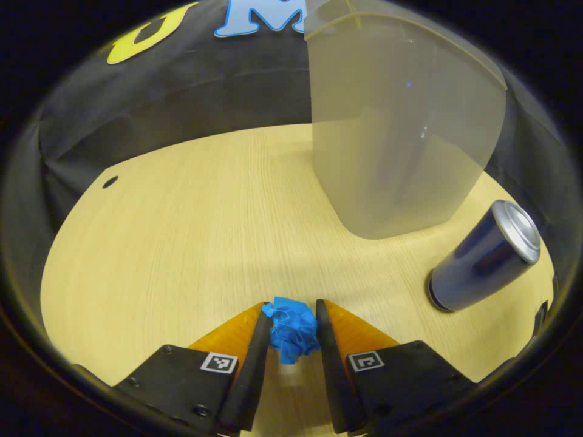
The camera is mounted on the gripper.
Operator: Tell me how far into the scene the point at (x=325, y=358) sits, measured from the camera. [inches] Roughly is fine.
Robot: 3 in
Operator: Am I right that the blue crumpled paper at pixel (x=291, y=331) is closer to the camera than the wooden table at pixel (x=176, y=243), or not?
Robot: Yes
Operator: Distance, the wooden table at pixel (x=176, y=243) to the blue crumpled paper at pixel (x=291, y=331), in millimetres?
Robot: 171 mm
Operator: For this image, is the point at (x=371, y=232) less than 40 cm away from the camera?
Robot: Yes
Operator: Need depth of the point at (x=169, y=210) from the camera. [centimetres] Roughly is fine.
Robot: 24 cm
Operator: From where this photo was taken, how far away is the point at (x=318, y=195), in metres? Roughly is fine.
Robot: 0.25 m
